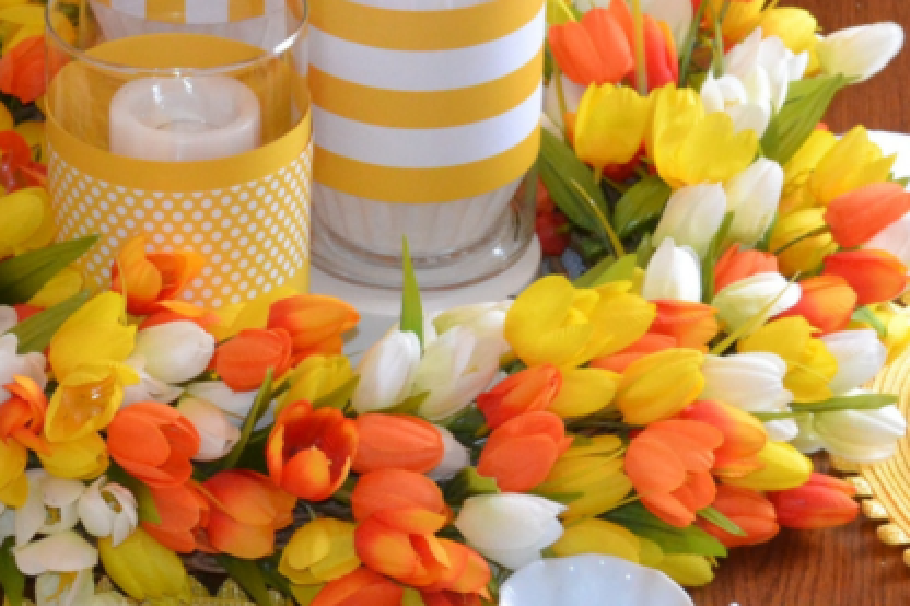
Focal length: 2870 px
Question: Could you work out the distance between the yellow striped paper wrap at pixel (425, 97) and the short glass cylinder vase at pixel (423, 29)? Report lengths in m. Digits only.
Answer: 0.03

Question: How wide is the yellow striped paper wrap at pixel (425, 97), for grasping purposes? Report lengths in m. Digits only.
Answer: 0.10

